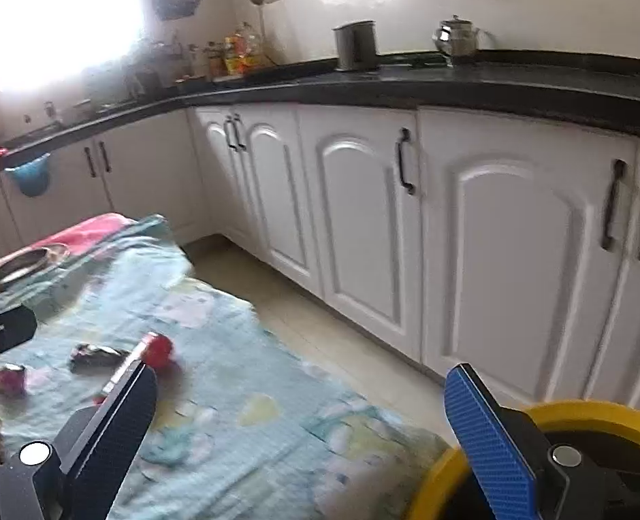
camera distance difference the surface at (176, 75) vs the surface at (317, 36) = 11.8 in
the yellow-rimmed bin @ (611, 412) depth estimate = 11.3 in
estimated depth of the surface at (99, 420) = 3.3 in
further back: the surface at (313, 246) or the surface at (638, 347) = The surface at (313, 246)
real distance the yellow-rimmed bin @ (611, 412) to the surface at (99, 420) = 15.2 in
Euclidean the surface at (317, 36)–the surface at (638, 347) = 65.6 in
nearer of the surface at (252, 418) and the surface at (52, 291) = The surface at (252, 418)
the surface at (313, 246) to the surface at (252, 418) straight line = 35.6 in
